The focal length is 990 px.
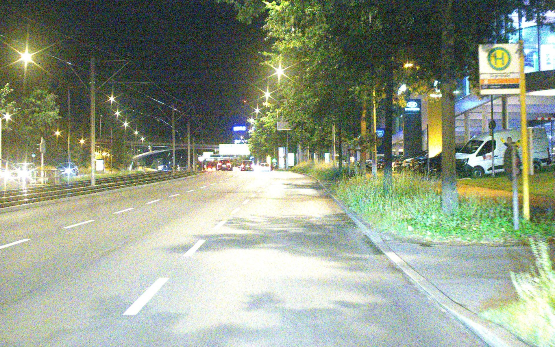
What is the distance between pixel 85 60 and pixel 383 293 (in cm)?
4802

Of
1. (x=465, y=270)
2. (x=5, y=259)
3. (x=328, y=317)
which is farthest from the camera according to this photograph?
(x=5, y=259)

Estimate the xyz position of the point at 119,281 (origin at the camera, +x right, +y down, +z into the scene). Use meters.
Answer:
(-1.98, 1.40, 12.55)

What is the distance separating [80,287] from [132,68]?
46.5m

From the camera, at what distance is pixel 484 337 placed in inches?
333

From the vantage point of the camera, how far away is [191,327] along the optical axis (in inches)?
363

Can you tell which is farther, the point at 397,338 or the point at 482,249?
the point at 482,249

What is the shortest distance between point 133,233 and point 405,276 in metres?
8.56

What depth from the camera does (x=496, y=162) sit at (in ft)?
176

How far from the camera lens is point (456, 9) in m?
19.3

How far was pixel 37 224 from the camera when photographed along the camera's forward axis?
2309 cm

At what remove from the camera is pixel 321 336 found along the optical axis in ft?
28.9

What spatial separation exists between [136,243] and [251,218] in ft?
26.1

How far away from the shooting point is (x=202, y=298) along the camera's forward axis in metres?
11.1

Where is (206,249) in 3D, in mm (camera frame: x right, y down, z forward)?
(-1190, 1367, 17047)

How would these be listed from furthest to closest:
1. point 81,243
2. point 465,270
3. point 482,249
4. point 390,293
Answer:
point 81,243 > point 482,249 > point 465,270 > point 390,293

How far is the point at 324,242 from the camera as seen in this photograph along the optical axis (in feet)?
61.4

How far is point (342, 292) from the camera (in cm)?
1172

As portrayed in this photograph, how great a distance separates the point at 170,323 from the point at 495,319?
3.01 m

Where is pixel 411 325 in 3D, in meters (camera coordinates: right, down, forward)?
(1.28, 1.46, 9.36)

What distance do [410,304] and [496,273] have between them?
9.23 feet

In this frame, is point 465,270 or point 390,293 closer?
point 390,293

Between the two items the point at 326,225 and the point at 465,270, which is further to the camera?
the point at 326,225
